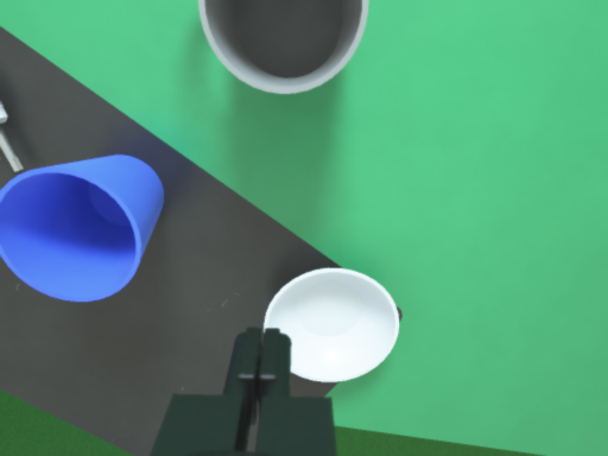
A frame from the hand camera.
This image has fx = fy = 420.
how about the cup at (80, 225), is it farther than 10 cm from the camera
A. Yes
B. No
A

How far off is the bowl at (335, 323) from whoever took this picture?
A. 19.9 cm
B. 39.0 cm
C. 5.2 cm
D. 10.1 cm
B

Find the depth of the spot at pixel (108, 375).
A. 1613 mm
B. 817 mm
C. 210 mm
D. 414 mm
D

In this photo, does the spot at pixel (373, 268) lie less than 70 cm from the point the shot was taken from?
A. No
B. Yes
B

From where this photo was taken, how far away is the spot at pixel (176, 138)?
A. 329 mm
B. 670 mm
A

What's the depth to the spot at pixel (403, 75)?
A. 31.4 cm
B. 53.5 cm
A

